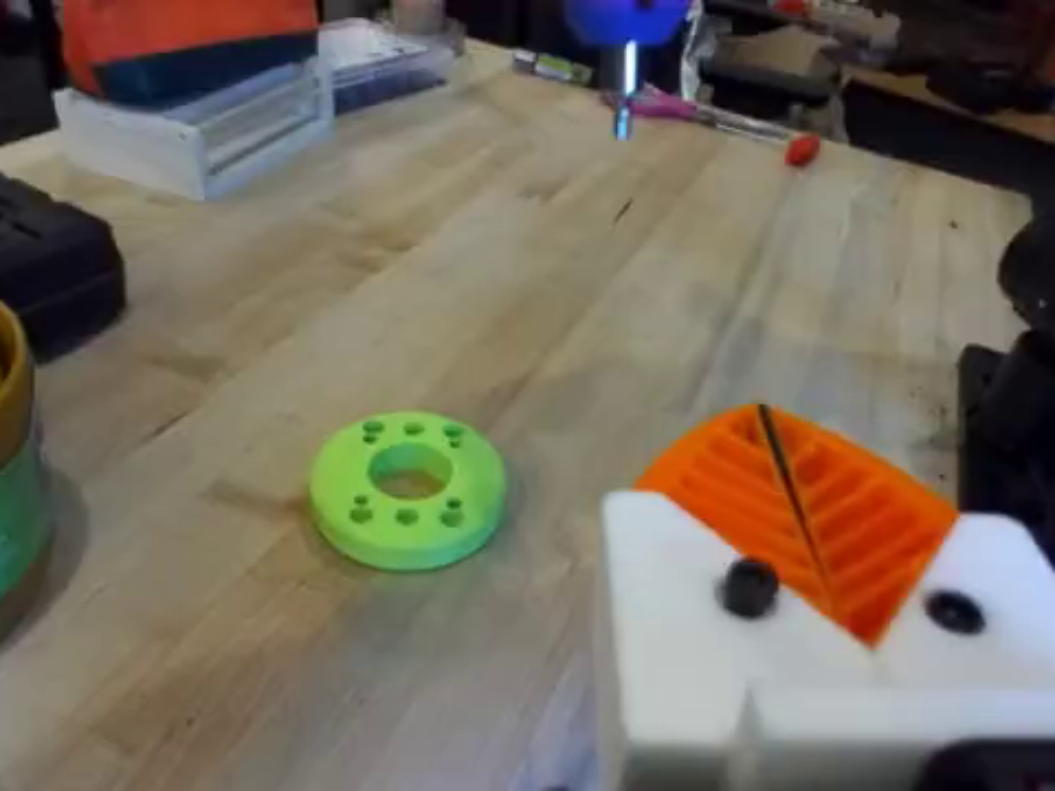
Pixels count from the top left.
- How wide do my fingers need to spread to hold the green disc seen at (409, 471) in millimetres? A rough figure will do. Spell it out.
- eighty-five millimetres
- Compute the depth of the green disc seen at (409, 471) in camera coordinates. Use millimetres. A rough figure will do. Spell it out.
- three hundred eighty-seven millimetres
